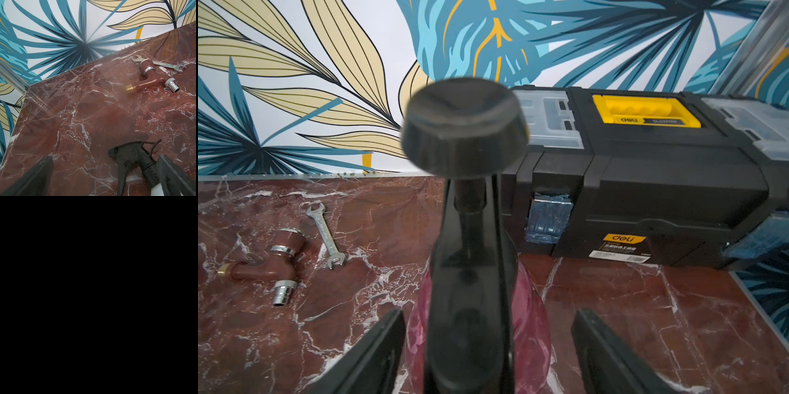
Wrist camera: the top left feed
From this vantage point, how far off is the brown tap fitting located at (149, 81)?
0.260 metres

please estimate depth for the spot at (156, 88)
0.267 metres

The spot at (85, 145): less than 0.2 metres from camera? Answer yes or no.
no

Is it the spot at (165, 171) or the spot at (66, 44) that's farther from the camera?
the spot at (66, 44)

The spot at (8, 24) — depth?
0.348 metres

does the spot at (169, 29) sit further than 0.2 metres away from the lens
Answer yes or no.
yes

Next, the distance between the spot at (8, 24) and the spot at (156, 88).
0.462 metres

